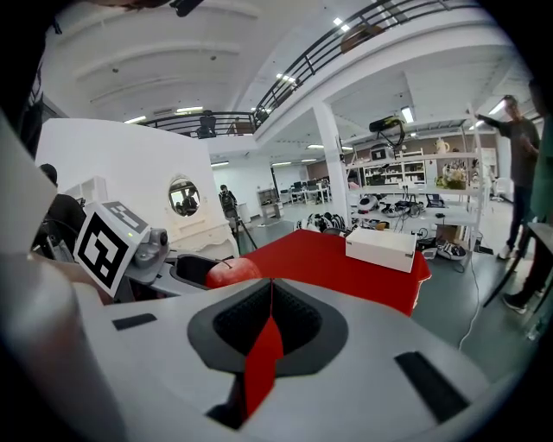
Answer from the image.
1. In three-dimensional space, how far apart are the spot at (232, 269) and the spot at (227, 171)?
5.04 m
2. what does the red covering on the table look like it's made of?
It looks like fabric, probably a tablecloth.
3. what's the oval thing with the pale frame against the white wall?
a mirror
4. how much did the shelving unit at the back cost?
can't tell from the photo
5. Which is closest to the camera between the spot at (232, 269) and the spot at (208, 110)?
the spot at (232, 269)
